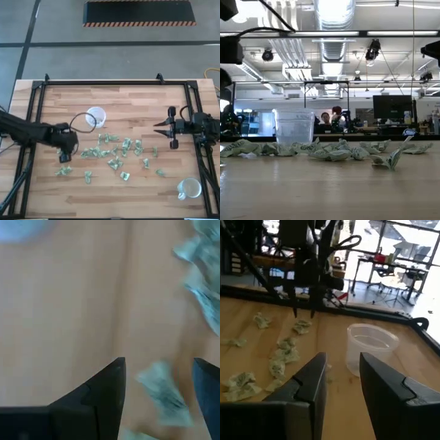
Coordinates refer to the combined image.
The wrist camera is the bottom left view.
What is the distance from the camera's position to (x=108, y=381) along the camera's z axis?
7.6cm

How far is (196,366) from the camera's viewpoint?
0.305ft

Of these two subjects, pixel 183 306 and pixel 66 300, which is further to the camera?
pixel 66 300

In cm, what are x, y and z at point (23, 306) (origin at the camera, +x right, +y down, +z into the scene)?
(-7.3, -2.0, 18.3)

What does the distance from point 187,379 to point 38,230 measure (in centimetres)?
17.7

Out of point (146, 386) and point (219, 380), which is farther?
point (146, 386)

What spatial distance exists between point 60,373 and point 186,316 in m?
0.12

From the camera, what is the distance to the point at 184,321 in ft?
0.51

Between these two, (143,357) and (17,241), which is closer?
(143,357)

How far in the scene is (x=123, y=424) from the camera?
0.535ft

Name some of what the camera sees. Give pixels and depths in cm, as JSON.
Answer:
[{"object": "sachet", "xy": [162, 395], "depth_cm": 15.6}]

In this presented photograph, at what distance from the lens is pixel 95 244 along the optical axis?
17.1 cm

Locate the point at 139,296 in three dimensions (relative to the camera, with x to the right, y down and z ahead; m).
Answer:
(0.024, -0.028, 0.162)

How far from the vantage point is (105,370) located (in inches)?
3.56

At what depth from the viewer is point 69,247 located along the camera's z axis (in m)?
0.18

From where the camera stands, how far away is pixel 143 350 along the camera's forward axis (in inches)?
6.33

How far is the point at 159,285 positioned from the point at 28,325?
11.6cm

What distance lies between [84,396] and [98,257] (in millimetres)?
133
